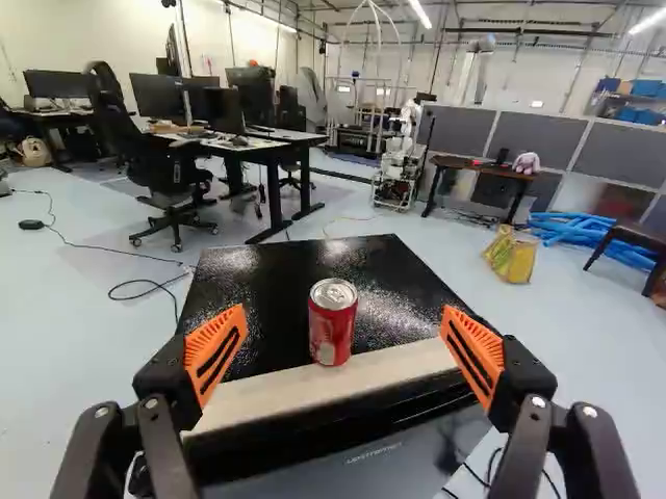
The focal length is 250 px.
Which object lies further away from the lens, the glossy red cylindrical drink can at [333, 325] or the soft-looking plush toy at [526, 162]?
It would be the soft-looking plush toy.

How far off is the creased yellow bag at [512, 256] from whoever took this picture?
Estimated at 1.90 metres.

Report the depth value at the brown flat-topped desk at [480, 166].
Close to 2.61 metres.

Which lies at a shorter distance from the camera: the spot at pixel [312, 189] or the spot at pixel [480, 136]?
The spot at pixel [480, 136] is nearer the lens.

